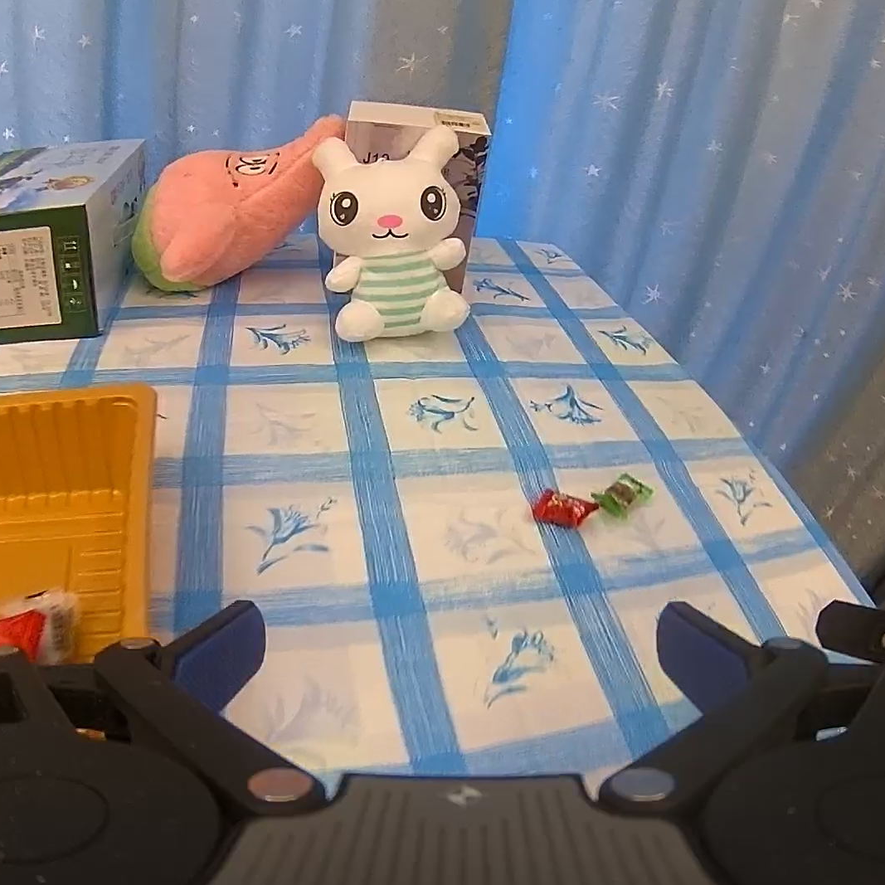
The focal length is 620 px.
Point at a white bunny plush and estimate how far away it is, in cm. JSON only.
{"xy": [389, 215], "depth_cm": 48.1}
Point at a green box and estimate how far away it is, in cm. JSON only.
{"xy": [21, 252], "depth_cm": 40.6}
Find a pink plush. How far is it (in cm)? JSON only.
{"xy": [219, 207], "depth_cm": 50.5}
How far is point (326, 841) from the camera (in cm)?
5.1
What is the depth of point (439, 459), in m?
0.443
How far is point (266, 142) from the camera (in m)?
0.732
